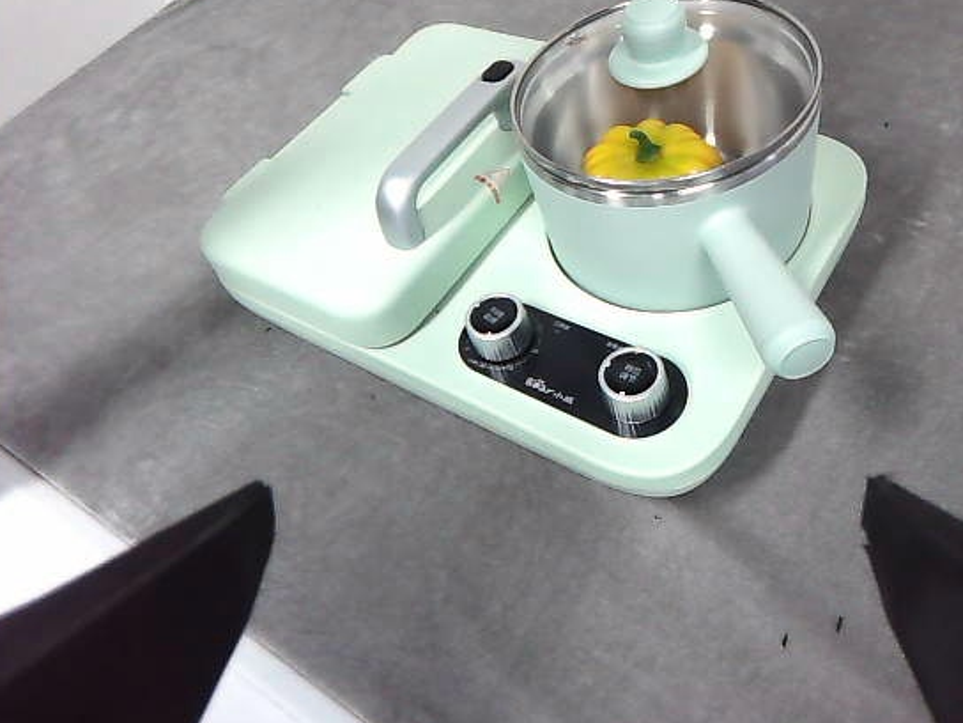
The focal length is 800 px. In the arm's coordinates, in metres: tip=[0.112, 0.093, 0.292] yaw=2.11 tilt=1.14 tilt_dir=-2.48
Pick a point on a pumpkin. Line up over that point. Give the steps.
Pumpkin: pixel (652, 151)
Spot straight below the gripper: below the image
Gap right in the image ≈ 0.010 m
Gap up in the image ≈ 0.271 m
Image right, in the arm's axes = (cos(yaw), sin(yaw)) = (cos(2.11), sin(2.11)) = (-0.513, 0.858)
Image up, in the arm's axes = (-sin(yaw), cos(yaw)) = (-0.858, -0.513)
Move = gap right · image right + gap up · image up = 0.010 · (-0.513, 0.858) + 0.271 · (-0.858, -0.513) = (-0.238, -0.130) m
Target = tip + move = (0.112, 0.093) + (-0.238, -0.130) = (-0.126, -0.037) m
Distance to move = √((-0.238)² + (-0.130)²) = 0.271 m
Lined up already (within 0.02 m)? 0.271 ≥ 0.02, so no
